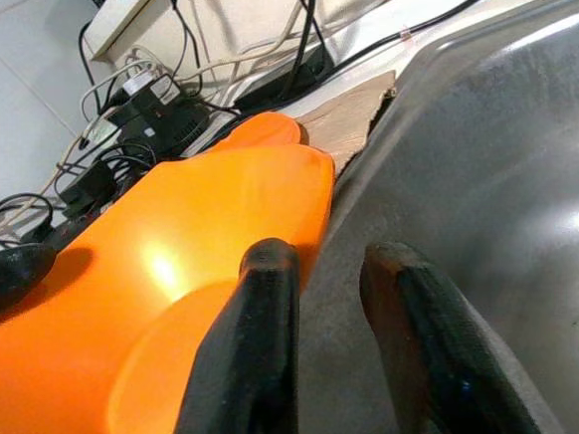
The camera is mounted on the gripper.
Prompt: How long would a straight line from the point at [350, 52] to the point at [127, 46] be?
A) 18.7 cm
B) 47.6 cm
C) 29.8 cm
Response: B) 47.6 cm

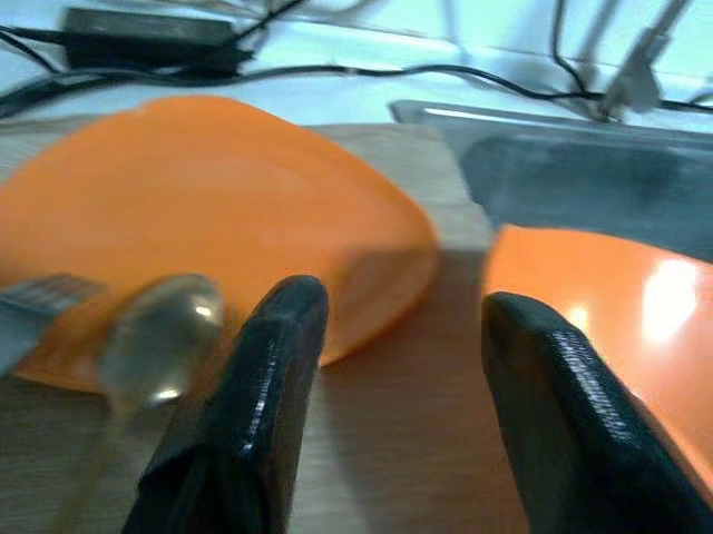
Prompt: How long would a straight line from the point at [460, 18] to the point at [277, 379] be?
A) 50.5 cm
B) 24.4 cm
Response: A) 50.5 cm

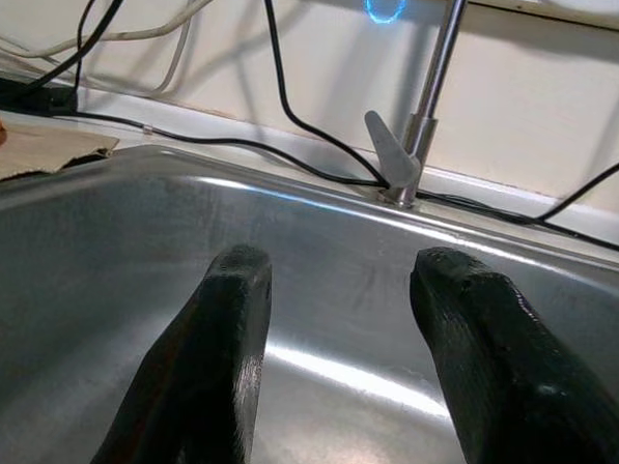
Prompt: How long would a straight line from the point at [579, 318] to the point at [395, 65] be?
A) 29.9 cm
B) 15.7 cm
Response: A) 29.9 cm

